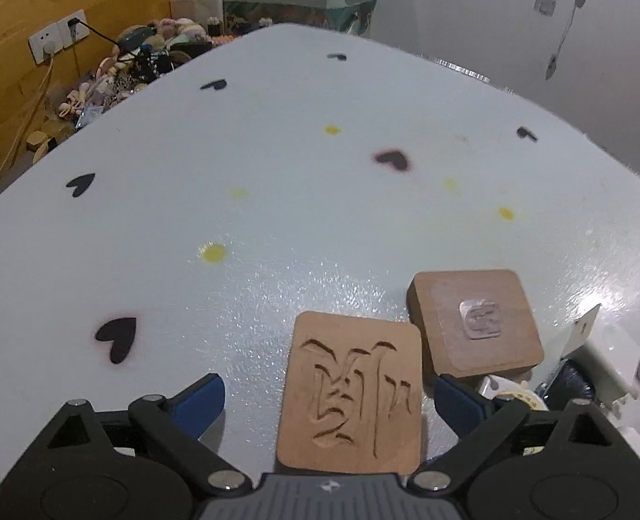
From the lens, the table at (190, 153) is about 10.4 inches away.
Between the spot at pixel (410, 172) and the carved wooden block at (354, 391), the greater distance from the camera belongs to the spot at pixel (410, 172).
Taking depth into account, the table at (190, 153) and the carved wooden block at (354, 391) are 8.8 inches apart.
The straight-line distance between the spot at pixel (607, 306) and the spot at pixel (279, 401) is 10.0 inches.
